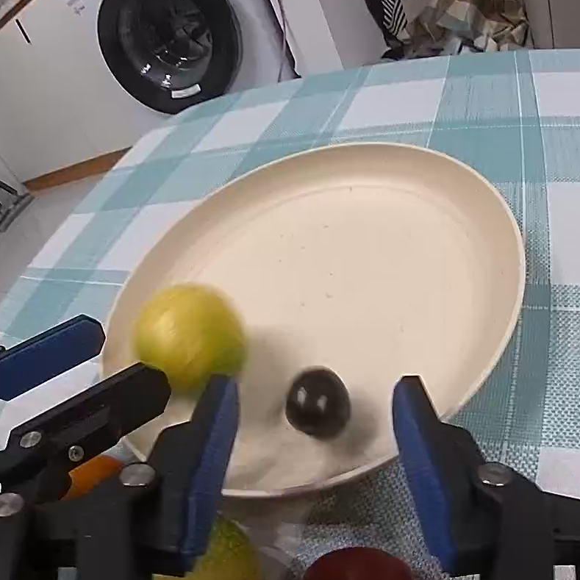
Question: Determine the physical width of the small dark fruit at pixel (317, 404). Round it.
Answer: 2 cm

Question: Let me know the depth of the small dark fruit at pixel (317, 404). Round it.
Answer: 14 cm

